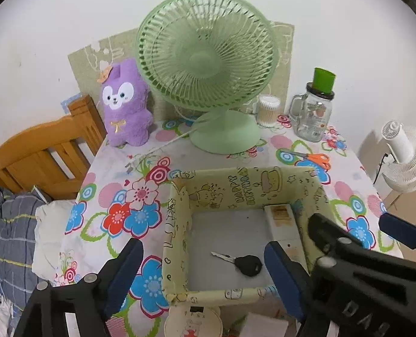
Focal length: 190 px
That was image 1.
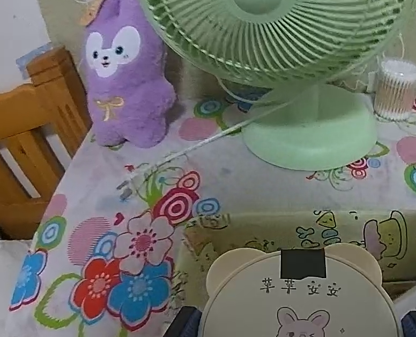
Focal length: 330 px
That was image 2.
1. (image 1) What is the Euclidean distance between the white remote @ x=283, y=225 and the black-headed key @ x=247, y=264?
3.1 inches
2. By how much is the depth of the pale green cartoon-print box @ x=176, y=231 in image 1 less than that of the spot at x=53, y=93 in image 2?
12.0 inches
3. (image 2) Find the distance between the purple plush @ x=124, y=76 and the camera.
16.0 inches
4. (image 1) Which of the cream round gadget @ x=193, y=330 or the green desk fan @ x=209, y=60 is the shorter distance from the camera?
the cream round gadget
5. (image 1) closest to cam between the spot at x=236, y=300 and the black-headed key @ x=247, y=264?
the spot at x=236, y=300
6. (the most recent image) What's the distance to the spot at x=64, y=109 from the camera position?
20.6 inches
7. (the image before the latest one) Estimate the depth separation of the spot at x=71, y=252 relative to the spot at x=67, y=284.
1.8 inches
